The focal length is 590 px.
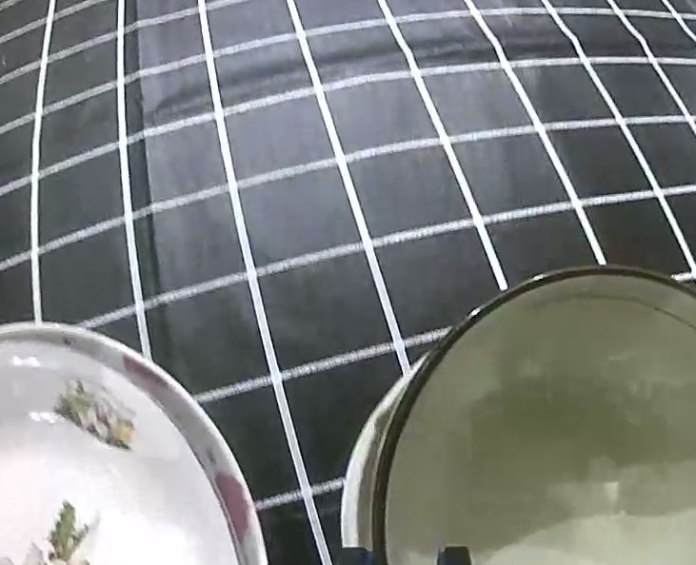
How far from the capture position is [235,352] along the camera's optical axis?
0.242 metres

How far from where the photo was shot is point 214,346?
0.243 meters

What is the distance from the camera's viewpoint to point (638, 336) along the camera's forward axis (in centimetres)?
13.5

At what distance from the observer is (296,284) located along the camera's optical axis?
0.835 feet

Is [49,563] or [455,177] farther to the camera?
[455,177]

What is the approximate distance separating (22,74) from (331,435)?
0.301m

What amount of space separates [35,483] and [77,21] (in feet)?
0.964

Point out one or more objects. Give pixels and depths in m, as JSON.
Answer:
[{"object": "pale bowl", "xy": [585, 515], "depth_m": 0.139}, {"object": "white grid", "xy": [394, 105], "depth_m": 0.298}, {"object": "white plate", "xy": [43, 561], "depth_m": 0.197}]

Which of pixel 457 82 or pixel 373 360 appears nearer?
pixel 373 360

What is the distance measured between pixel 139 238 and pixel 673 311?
22.6cm

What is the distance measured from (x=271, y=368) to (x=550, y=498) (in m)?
0.133

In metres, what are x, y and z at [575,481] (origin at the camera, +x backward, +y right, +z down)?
(-0.140, 0.060, 0.051)

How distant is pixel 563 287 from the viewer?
12.8cm

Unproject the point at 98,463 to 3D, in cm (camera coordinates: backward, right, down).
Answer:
(-21.4, -10.3, 6.9)

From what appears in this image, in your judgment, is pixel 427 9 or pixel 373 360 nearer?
pixel 373 360

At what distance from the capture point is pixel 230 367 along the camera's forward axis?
23.9 centimetres

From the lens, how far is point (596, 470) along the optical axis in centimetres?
14.1

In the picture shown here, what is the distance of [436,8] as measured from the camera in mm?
333
